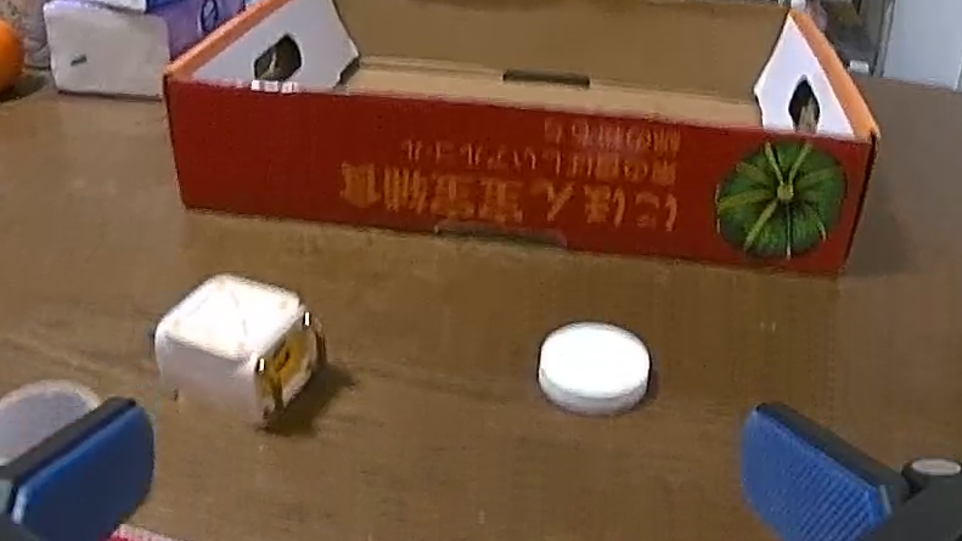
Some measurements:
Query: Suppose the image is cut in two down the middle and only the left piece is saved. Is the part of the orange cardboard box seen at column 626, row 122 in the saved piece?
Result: no
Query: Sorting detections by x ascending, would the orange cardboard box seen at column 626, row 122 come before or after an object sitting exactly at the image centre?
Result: after
